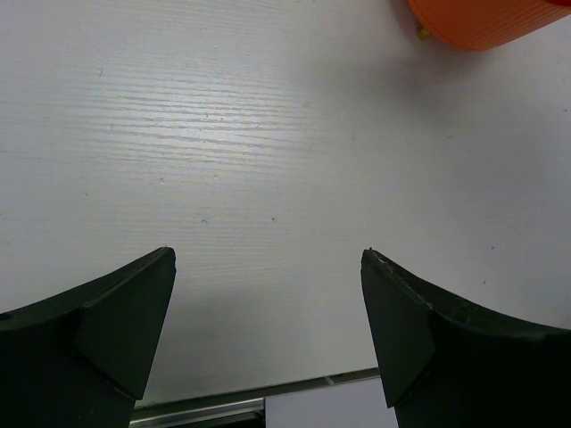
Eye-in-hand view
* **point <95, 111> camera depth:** 9.2 inches.
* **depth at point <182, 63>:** 9.9 inches.
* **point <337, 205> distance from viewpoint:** 11.5 inches.
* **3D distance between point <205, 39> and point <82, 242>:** 6.6 inches.
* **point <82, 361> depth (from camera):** 3.2 inches.
